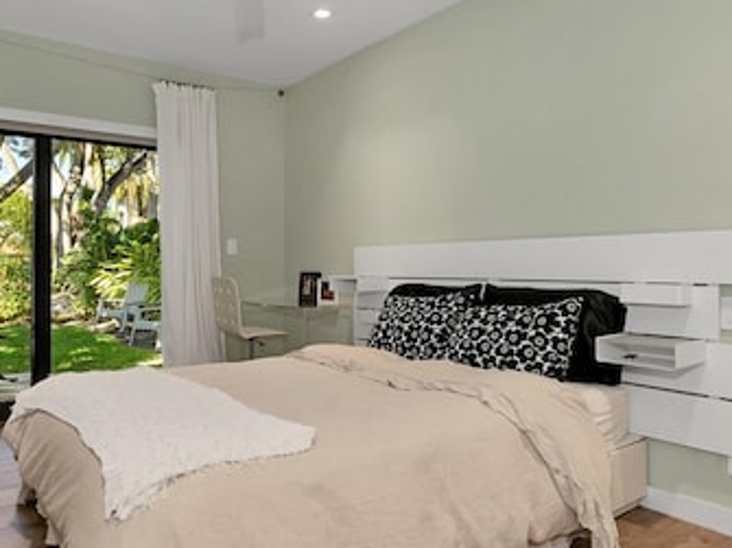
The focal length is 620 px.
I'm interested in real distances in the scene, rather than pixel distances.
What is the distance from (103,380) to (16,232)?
233cm

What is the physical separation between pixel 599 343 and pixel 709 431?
1.74ft

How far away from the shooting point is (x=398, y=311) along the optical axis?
11.0 ft

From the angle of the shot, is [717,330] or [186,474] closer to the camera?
[186,474]

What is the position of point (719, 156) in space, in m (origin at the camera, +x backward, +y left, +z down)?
(-2.51, -1.42, -0.48)

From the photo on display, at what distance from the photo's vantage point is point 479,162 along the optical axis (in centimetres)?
352

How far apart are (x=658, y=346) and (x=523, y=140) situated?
1316mm

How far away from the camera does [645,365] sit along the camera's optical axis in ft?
8.23

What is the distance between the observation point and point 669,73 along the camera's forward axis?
8.78ft

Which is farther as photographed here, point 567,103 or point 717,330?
point 567,103

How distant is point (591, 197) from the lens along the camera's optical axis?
2.97 meters

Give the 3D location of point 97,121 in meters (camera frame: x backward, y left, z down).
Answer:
(-4.35, 1.91, -1.09)

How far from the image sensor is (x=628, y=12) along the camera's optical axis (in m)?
2.82

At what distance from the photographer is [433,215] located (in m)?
3.84

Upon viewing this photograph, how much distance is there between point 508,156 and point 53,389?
246cm

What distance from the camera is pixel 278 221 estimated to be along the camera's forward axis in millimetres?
5283

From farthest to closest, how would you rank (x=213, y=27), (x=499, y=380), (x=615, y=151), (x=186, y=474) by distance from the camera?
1. (x=213, y=27)
2. (x=615, y=151)
3. (x=499, y=380)
4. (x=186, y=474)

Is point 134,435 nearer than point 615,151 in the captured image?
Yes

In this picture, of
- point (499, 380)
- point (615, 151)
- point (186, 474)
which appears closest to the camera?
point (186, 474)

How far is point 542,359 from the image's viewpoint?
2.60 meters

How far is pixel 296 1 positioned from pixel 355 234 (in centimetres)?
165

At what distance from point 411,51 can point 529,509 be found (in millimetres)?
2940

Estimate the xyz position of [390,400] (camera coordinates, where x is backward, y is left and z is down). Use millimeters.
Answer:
(-2244, -85, 454)
